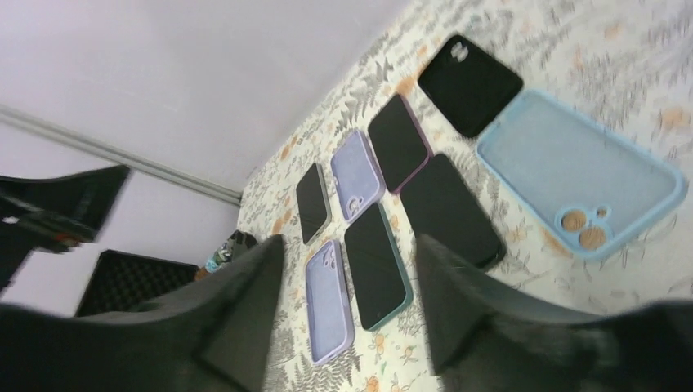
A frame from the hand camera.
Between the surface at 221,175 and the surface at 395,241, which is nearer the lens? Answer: surface at 395,241
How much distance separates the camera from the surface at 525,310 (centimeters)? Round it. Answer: 7
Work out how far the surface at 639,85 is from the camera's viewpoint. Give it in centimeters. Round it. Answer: 25
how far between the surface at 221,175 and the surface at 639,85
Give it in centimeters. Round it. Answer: 92
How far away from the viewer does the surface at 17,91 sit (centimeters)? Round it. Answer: 74
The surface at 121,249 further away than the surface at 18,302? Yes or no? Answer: Yes
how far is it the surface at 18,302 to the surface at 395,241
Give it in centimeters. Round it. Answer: 75
